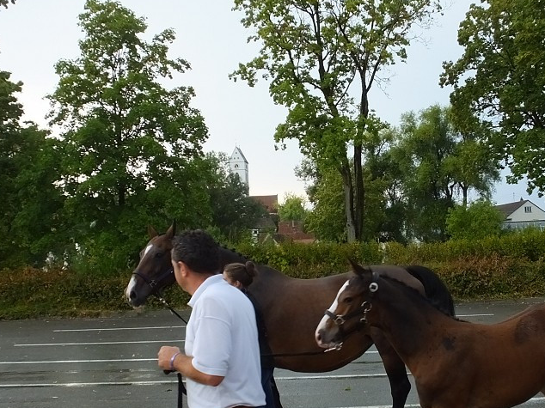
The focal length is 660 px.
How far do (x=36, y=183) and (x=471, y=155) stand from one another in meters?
24.7

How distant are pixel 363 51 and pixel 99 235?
1381 cm

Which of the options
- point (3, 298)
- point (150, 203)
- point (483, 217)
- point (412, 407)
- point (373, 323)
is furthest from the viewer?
point (483, 217)

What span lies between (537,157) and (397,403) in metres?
22.2

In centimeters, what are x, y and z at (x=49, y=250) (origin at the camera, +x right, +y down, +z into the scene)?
(-942, 200, 2853)

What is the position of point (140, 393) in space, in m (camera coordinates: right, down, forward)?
(-1.82, 2.63, 9.10)

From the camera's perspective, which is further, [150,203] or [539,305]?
[150,203]

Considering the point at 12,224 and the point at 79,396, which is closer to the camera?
the point at 79,396

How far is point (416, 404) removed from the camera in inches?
307

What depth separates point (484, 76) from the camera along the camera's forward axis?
28776 mm

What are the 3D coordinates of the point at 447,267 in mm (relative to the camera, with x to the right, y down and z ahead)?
(5547, 2013, 20391)

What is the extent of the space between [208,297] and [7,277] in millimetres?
20705

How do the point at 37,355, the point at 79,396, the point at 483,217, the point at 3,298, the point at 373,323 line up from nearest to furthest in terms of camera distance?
the point at 373,323 < the point at 79,396 < the point at 37,355 < the point at 3,298 < the point at 483,217

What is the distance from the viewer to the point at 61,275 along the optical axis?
21.9 m

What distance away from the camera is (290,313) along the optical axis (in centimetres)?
592

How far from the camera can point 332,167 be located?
94.9ft

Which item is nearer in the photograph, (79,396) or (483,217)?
(79,396)

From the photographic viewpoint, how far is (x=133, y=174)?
86.4 feet

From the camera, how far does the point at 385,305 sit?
4279 millimetres

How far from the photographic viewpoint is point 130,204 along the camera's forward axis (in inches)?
1019

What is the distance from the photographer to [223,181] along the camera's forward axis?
64.1 metres

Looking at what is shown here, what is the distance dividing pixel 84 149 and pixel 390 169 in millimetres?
33150

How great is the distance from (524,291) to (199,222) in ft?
46.0
